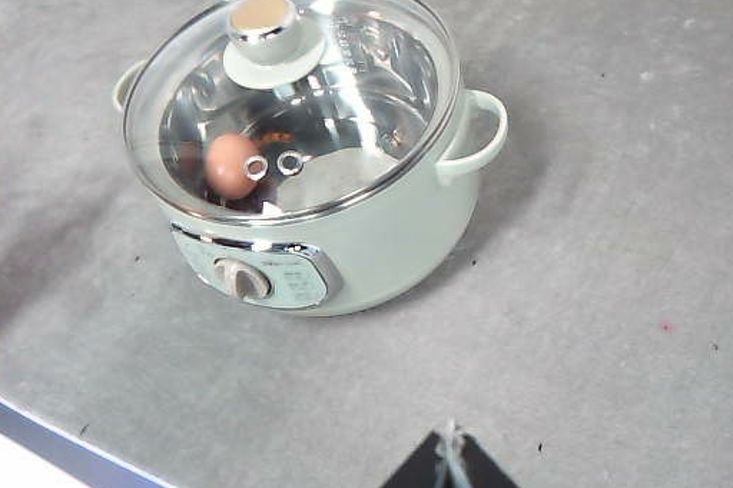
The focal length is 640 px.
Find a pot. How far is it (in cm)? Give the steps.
Location: (374, 223)
Edges: (176, 244), (454, 42)
Size in pixels = √((454 − 176)² + (244 − 42)²) = 344 px
True size ≈ 24.0 cm
Distance from the camera = focal length × true size ÷ size in pixels = 640 × 24.0 ÷ 344 = 44.7 cm
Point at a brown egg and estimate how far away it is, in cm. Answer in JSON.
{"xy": [232, 165], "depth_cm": 48.7}
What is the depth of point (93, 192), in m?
0.61
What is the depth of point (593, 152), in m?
0.56
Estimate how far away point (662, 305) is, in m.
0.49
